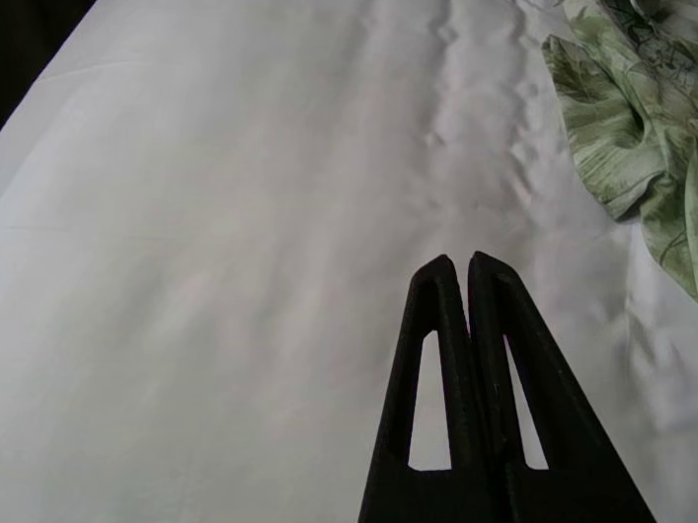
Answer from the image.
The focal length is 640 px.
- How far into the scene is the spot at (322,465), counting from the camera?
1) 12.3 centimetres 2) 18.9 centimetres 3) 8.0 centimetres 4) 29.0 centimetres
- 4) 29.0 centimetres
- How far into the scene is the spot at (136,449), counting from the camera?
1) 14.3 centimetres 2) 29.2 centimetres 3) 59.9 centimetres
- 2) 29.2 centimetres
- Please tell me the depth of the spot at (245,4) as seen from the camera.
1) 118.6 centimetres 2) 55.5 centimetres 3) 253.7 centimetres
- 2) 55.5 centimetres
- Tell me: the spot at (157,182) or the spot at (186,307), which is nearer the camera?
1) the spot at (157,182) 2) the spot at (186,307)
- 2) the spot at (186,307)
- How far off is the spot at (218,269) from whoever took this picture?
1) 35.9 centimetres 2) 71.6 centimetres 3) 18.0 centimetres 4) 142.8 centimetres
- 1) 35.9 centimetres
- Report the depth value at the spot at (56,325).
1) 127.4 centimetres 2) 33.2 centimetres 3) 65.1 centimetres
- 2) 33.2 centimetres
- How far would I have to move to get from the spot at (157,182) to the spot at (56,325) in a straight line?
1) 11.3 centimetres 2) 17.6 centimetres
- 1) 11.3 centimetres
